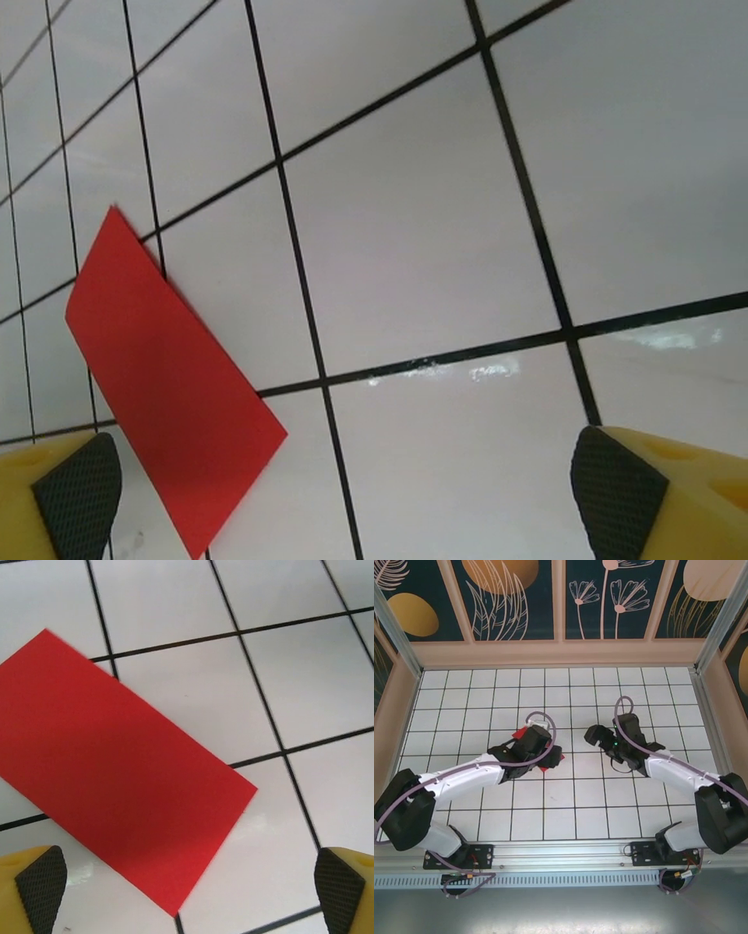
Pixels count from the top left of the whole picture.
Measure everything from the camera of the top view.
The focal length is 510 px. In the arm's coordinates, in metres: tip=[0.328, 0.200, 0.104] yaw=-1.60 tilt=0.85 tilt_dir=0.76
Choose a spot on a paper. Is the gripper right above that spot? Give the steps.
Paper: at (166, 379)
Where the gripper would land: (523, 393)
Gap right in the image: about -0.196 m
Gap up in the image: about -0.007 m, after correcting for the viewing angle (in raw pixels, the point is above the landing spot)
Image right, in the arm's axes = (cos(yaw), sin(yaw)) = (cos(-1.60), sin(-1.60)) = (-0.029, -1.000)
Image up, in the arm's axes = (-sin(yaw), cos(yaw)) = (1.000, -0.029)
Move = gap right * image right + gap up * image up = -0.196 * (-0.029, -1.000) + (-0.007) * (1.000, -0.029) = (-0.001, 0.196) m
Goal = tip + move = (0.328, 0.200) + (-0.001, 0.196) = (0.327, 0.396) m
Length of the move = sqrt((-0.001)^2 + 0.196^2) = 0.196 m
Lined up (within 0.02 m)? 0.196 >= 0.02, so no
